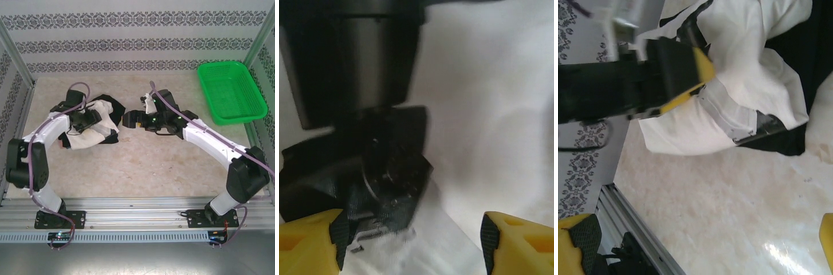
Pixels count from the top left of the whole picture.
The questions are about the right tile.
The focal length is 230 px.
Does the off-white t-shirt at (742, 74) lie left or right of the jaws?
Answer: right
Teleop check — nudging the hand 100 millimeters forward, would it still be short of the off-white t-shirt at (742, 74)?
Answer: yep
